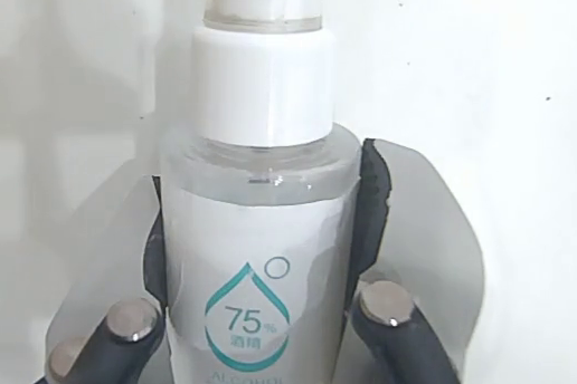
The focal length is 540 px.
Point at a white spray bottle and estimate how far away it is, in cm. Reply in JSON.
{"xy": [256, 183], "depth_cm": 9.4}
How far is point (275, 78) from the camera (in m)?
0.092
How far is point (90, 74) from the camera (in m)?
0.138
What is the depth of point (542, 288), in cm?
15.1
